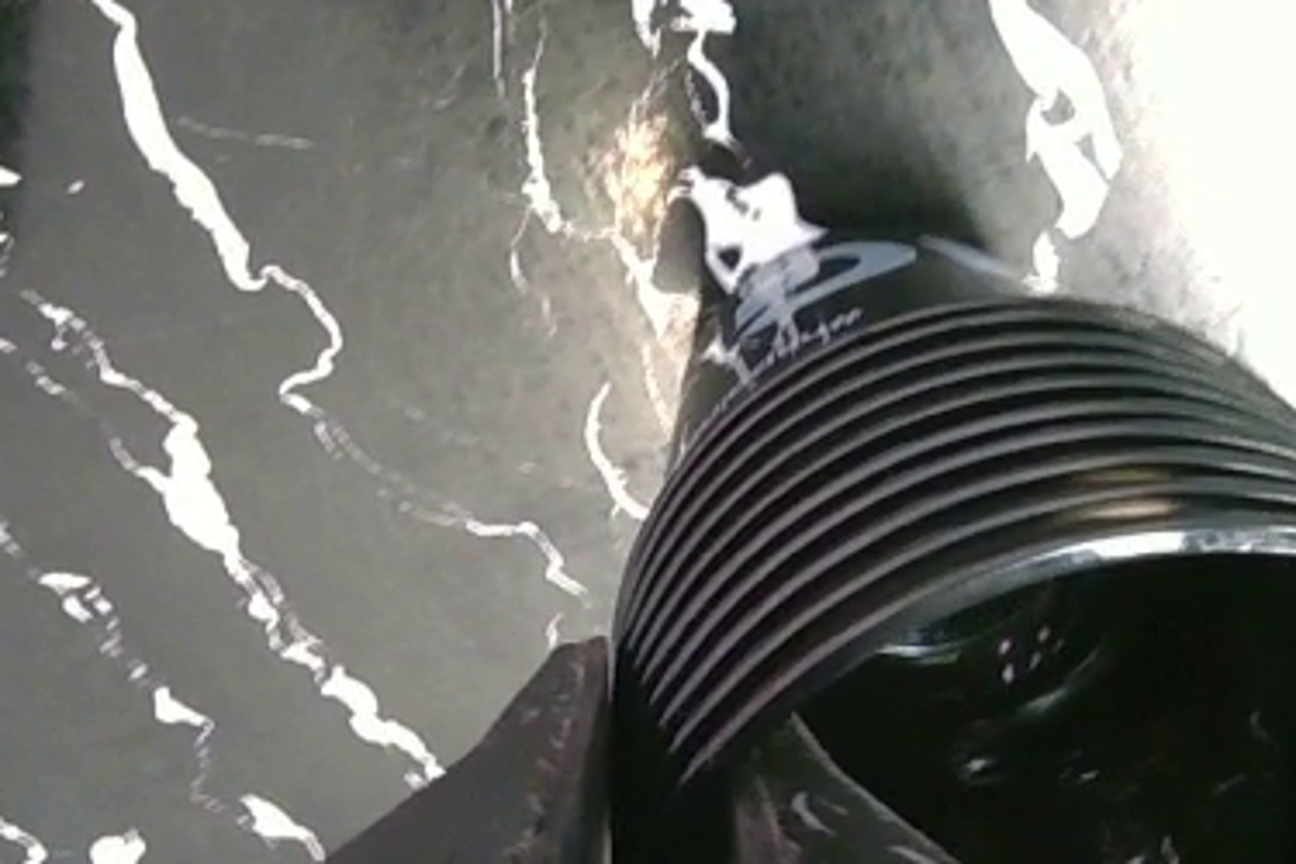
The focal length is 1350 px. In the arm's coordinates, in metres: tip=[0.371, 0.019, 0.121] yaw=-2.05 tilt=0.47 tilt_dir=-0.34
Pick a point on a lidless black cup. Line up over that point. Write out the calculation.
Lidless black cup: at (983, 533)
Going straight down, the gripper lands at: (668, 684)
Error right in the picture ≈ 0.026 m
Error up in the picture ≈ 0.035 m
Picture right, in the arm's axes = (cos(yaw), sin(yaw)) = (cos(-2.05), sin(-2.05)) = (-0.461, -0.887)
Picture up, in the arm's axes = (-sin(yaw), cos(yaw)) = (0.887, -0.461)
Move = error right × picture right + error up × picture up = 0.026 × (-0.461, -0.887) + 0.035 × (0.887, -0.461) = (0.019, -0.039) m
Target = tip + move = (0.371, 0.019) + (0.019, -0.039) = (0.390, -0.020) m
Distance to move = √(0.019² + (-0.039)²) = 0.043 m
Lined up already (within 0.02 m)? 0.043 ≥ 0.02, so no
